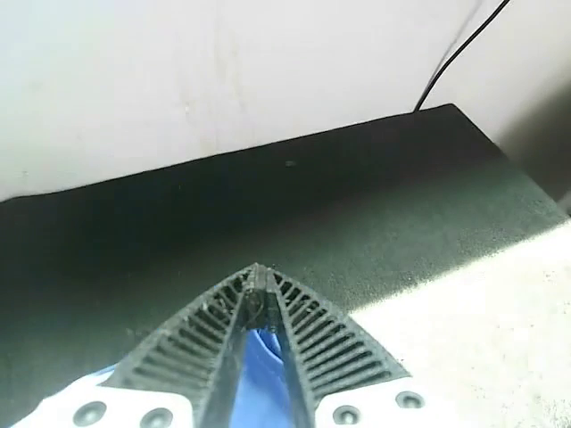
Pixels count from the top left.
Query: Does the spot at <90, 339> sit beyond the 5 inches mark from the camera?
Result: yes
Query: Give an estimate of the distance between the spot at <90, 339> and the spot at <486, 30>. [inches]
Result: 14.6 inches
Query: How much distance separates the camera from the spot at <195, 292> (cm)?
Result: 26.0 centimeters
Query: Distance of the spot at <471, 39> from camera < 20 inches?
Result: yes
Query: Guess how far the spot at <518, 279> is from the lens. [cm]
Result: 27.4 centimeters
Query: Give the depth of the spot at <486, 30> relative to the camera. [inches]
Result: 13.1 inches
